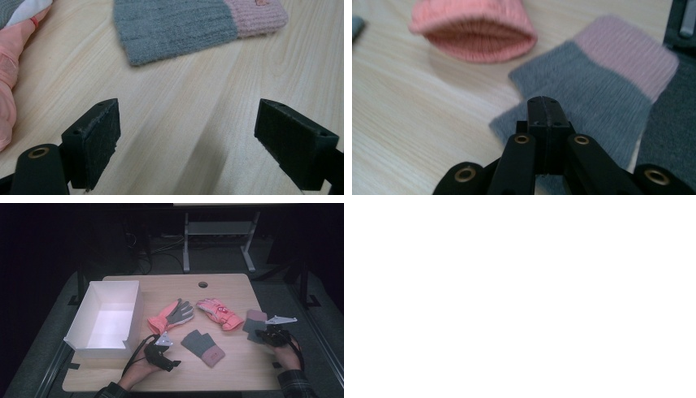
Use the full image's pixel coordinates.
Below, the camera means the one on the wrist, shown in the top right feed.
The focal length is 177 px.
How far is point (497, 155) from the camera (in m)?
0.12
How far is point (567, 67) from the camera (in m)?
0.15
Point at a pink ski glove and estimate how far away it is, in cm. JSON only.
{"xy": [474, 31], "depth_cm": 13.1}
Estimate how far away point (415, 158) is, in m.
0.12
